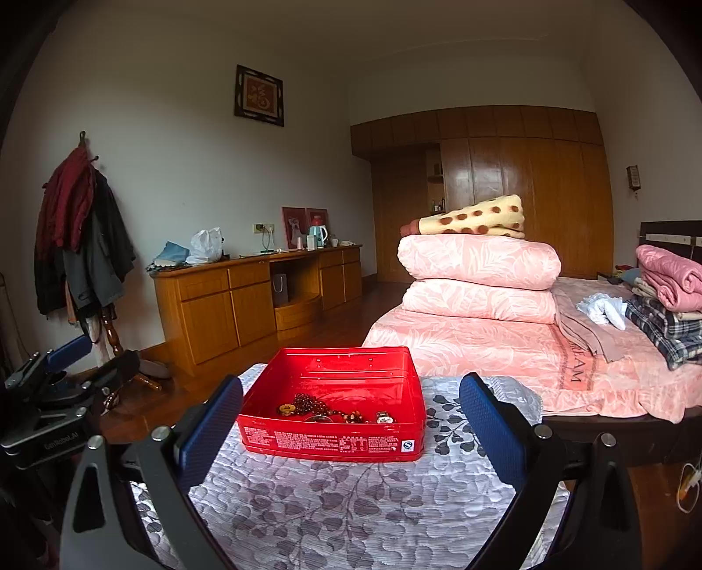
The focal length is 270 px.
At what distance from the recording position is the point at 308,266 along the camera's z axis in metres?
2.537

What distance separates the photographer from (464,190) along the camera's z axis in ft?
9.981

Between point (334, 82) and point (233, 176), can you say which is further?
point (334, 82)

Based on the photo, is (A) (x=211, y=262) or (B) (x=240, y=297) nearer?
(A) (x=211, y=262)

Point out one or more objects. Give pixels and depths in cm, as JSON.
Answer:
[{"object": "quilted cover", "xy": [351, 518], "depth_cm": 21.7}, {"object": "red tin", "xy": [334, 443], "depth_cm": 29.7}]

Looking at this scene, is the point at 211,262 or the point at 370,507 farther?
the point at 211,262

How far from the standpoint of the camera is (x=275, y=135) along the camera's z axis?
2444 mm

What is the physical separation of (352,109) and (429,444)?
4.560 metres

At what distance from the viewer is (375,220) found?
170.60 inches

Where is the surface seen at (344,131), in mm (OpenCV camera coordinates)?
(-100, -2529, 3508)

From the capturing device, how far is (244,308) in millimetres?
1810

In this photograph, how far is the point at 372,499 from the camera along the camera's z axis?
24.2 centimetres

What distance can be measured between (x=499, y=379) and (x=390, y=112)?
4.054 metres

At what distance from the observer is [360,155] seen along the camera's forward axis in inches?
150.23

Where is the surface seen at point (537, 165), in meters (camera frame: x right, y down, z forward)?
(2.313, -1.651, 2.451)

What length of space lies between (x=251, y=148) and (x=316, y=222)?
1164 mm

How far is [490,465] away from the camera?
0.259 m

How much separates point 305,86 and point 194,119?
5.912 ft
